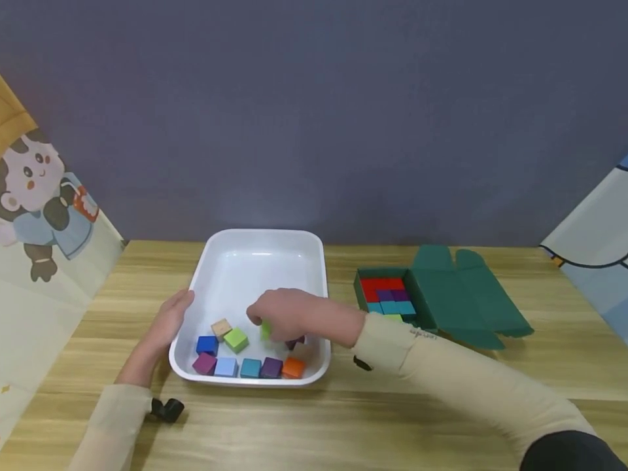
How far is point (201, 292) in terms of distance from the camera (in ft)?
1.86

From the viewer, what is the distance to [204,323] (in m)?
0.55

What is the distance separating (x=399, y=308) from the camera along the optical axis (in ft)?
1.95

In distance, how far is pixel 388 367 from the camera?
34.9 centimetres

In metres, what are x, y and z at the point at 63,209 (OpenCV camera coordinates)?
(-0.452, -0.052, 0.506)

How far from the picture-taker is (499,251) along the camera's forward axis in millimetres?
779

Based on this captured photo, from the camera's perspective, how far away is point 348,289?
2.157ft

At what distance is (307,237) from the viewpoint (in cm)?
64.6

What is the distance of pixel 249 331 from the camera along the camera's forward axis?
552 millimetres

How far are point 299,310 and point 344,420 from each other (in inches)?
8.04

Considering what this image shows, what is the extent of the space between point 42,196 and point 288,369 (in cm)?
51.2

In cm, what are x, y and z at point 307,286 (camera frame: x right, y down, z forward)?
(-1.4, 10.7, 58.1)

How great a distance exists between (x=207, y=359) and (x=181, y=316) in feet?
0.29

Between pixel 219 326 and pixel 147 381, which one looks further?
pixel 219 326

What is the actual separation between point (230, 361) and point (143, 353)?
0.441 feet

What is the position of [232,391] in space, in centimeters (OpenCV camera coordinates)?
(-12.9, 27.7, 47.5)

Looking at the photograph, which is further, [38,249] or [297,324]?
[38,249]

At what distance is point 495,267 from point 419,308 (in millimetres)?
291

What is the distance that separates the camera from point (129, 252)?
2.265 feet

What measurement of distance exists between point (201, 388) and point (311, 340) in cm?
20.0
